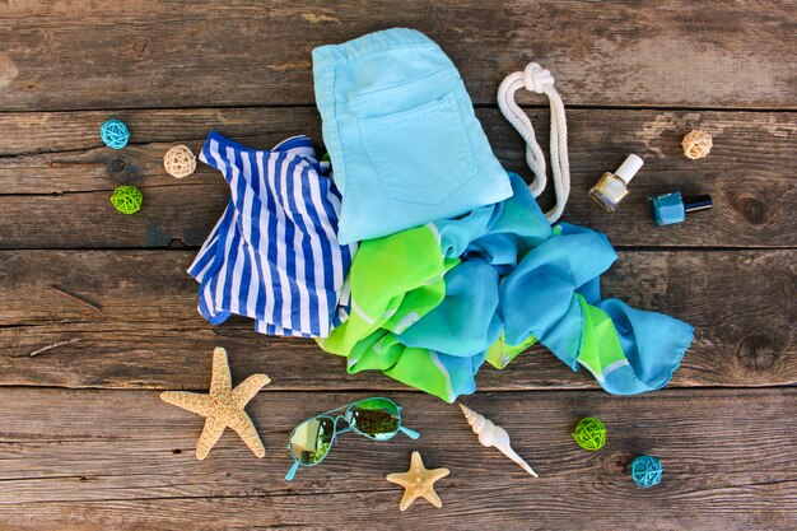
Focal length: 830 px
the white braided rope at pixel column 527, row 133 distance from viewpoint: 94 centimetres.
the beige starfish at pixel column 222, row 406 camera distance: 93 centimetres.
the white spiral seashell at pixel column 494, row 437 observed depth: 95 centimetres.
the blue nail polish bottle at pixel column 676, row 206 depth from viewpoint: 94 centimetres.
